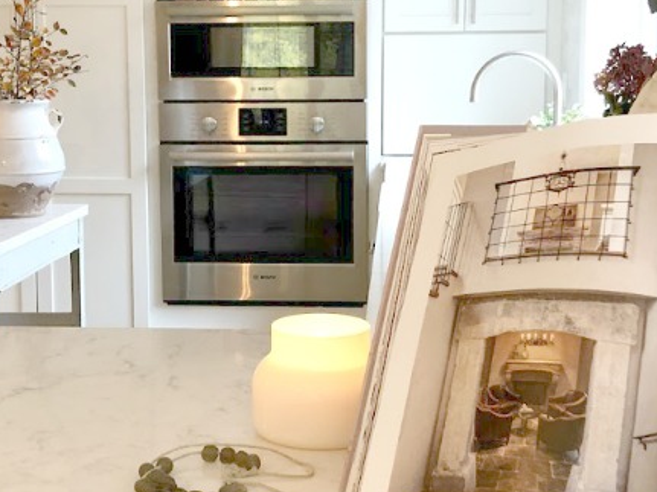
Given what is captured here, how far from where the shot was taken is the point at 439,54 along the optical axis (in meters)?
3.73

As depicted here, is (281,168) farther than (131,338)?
Yes

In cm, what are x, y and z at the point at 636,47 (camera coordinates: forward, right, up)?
(197, 56, 36)

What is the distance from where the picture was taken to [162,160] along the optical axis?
359cm

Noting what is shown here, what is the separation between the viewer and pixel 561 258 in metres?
0.51

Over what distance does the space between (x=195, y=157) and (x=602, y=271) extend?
3145mm

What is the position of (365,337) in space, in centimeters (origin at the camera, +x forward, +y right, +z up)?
(72, 2, -6)

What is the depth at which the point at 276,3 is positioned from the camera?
348 cm

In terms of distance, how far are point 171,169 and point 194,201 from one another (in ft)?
0.43

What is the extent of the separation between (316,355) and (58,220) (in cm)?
227

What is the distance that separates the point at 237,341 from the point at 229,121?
102 inches

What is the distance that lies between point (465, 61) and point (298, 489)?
3.21 meters

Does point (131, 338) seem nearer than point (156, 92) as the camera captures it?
Yes

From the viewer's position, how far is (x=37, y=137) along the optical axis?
279 cm

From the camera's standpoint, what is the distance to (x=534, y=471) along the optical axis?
0.49 meters

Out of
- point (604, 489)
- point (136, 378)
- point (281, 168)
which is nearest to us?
point (604, 489)

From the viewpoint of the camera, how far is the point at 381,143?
12.3 feet

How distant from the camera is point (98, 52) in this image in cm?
357

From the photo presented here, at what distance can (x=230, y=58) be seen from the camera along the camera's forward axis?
3.52 m

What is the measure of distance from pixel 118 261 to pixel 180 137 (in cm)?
48

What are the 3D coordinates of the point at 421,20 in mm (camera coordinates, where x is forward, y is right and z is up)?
(3718, 319, 776)

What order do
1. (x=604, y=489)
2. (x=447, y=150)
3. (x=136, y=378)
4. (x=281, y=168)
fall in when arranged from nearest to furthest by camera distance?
1. (x=604, y=489)
2. (x=447, y=150)
3. (x=136, y=378)
4. (x=281, y=168)

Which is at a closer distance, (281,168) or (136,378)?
(136,378)
